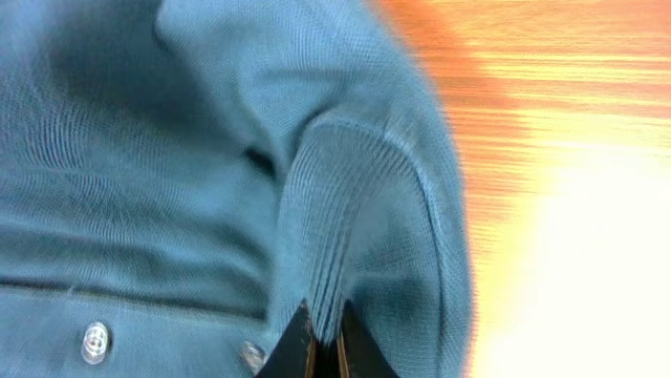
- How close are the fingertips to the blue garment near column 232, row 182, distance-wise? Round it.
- 9 cm
